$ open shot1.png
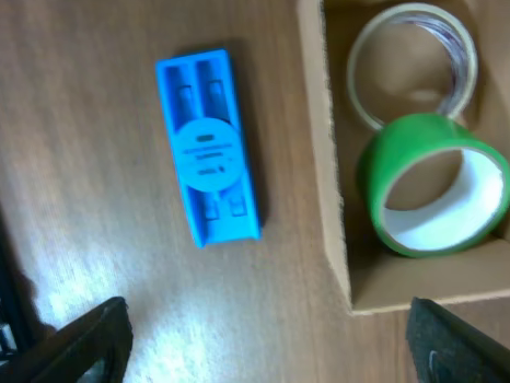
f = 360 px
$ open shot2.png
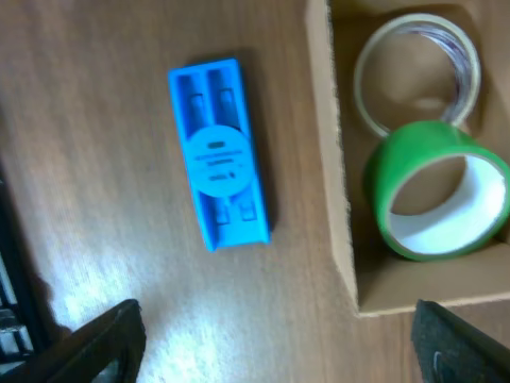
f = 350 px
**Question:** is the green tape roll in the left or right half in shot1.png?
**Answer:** Right

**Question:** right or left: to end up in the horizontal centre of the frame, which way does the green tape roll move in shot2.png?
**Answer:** Left

